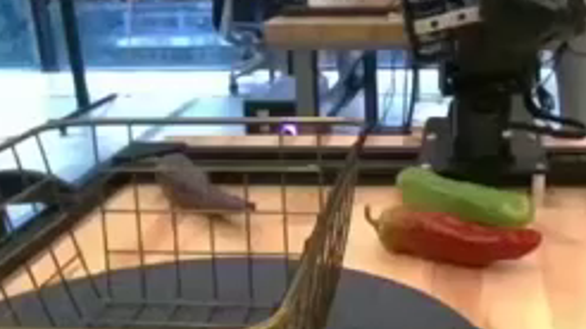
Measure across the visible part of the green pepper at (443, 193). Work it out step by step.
Physical size ≈ 11.9 cm
Endpoints: (395, 183), (533, 213)
Size in the image = √((533 - 395)² + (213 - 183)²) = 141 px
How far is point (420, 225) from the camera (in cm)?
58.7
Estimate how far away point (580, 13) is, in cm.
56.5
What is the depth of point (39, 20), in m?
4.589
